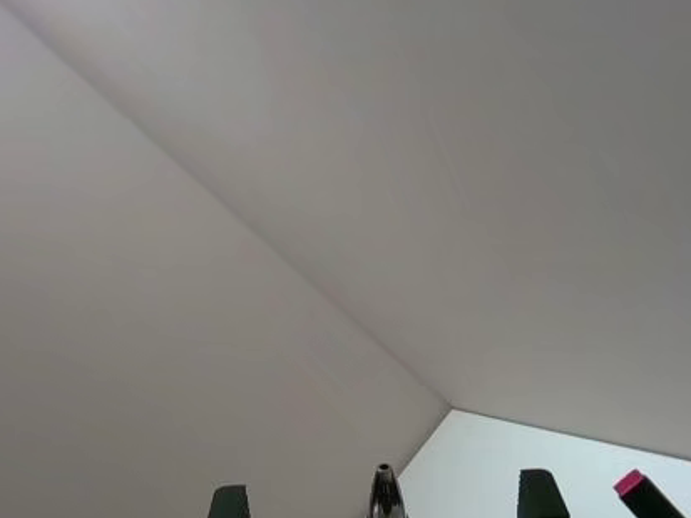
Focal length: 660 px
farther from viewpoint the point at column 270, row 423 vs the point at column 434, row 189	the point at column 270, row 423
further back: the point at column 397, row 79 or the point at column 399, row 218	the point at column 399, row 218
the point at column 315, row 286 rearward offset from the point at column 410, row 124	0.53 metres
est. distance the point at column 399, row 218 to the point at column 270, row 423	0.45 metres
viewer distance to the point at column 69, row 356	0.80 metres
